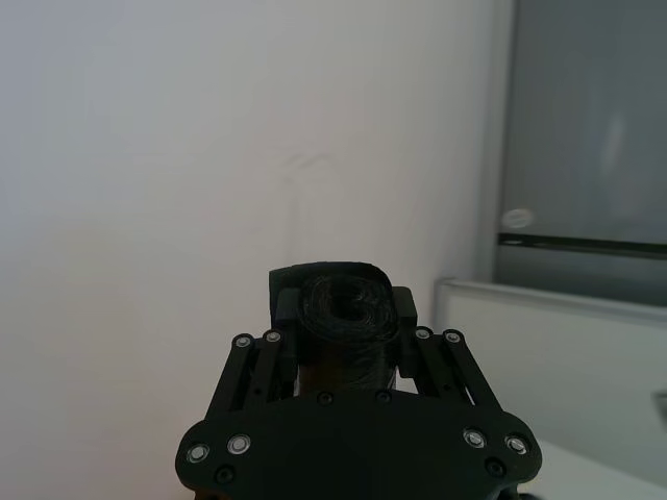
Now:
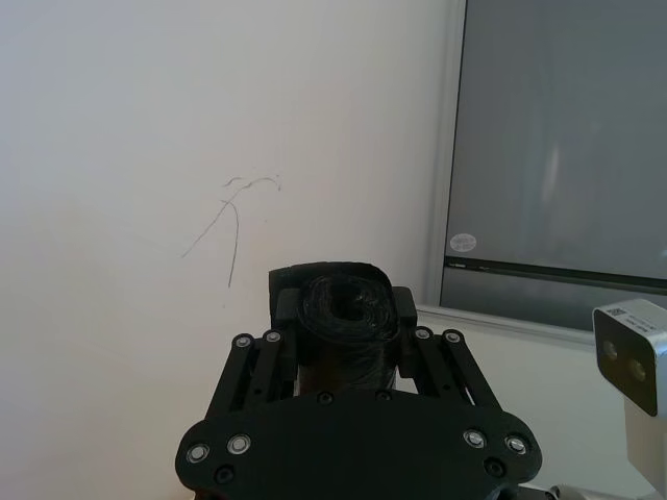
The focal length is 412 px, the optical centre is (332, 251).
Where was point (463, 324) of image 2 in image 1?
[514, 300]
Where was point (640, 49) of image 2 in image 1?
out of view
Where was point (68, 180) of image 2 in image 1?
[147, 161]
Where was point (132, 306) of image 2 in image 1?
[204, 278]
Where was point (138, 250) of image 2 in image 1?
[208, 225]
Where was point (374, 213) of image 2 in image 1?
[425, 188]
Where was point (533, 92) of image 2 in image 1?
[594, 55]
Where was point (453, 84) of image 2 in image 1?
[506, 53]
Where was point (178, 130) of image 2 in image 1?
[241, 111]
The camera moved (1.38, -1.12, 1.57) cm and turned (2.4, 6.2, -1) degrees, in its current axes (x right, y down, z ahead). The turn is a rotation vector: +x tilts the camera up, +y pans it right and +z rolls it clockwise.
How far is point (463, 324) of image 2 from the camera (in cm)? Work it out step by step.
Same point in image 1: (514, 300)
Lens distortion: small
Corrected for the turn = (514, 300) rotated by (-2.4, -6.2, 1) degrees = (463, 318)
Parallax in y = 318 - 324 = -6 px, too small to triangulate
Depth by eye ≈ 97.3 cm
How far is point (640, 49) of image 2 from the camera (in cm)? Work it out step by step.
Same point in image 1: out of view, so can't triangulate
Depth by eye ≈ 92.6 cm
